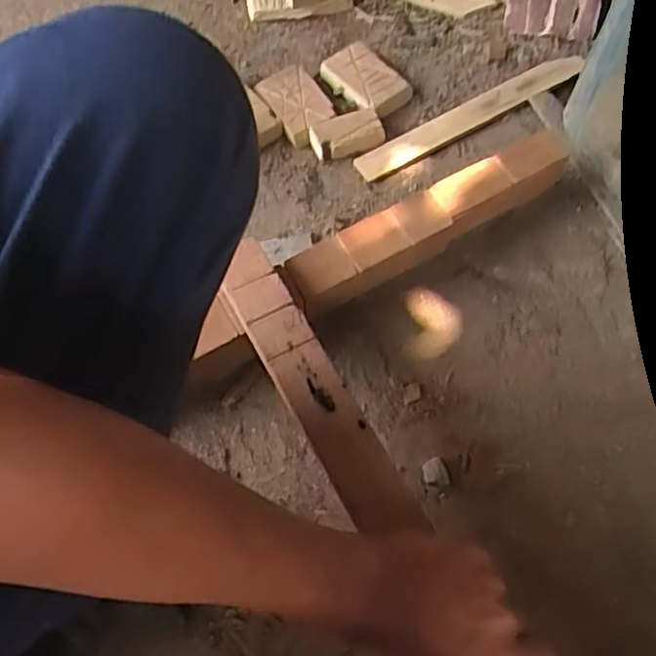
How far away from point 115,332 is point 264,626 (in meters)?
0.298

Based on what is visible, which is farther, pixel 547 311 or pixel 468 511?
pixel 547 311

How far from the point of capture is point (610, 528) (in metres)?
0.524

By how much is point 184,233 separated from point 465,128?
485 millimetres

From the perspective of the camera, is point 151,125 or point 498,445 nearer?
point 151,125

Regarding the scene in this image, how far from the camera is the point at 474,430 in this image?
56.7cm

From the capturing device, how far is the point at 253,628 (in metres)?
0.497

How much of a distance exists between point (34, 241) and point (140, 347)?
0.252 feet

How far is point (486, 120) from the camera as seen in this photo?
0.701 metres

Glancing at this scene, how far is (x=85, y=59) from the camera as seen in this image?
261 mm

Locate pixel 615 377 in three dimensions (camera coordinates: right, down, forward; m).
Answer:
(0.247, 0.042, 0.586)

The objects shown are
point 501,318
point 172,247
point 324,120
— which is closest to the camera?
point 172,247

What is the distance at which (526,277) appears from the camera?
63.0 cm

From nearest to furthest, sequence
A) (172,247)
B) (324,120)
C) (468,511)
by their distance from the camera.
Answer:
1. (172,247)
2. (468,511)
3. (324,120)

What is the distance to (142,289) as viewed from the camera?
0.967 ft

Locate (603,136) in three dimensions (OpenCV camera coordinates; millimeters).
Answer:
(251, -175, 620)

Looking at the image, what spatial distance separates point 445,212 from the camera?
0.576 meters

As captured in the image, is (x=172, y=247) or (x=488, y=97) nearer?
(x=172, y=247)

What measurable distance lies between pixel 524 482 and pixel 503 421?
5.2 cm

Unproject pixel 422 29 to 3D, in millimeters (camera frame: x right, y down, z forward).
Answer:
(107, -340, 776)

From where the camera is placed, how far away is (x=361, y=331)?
70.5 centimetres

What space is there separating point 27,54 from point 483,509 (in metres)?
0.448

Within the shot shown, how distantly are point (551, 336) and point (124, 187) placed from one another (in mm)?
437
